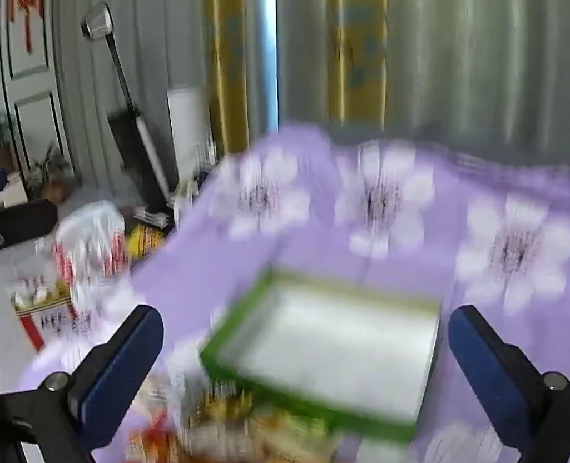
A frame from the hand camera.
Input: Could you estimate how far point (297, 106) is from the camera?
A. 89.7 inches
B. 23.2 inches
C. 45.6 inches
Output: C
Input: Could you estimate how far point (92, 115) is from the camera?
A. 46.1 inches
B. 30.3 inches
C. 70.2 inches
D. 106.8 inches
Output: C
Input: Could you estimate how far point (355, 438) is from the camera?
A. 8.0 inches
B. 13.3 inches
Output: B
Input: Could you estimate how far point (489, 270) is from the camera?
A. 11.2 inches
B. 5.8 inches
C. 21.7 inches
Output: C
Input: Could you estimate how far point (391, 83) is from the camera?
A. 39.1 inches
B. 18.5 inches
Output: A
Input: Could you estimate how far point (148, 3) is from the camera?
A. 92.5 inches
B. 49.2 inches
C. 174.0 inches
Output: B
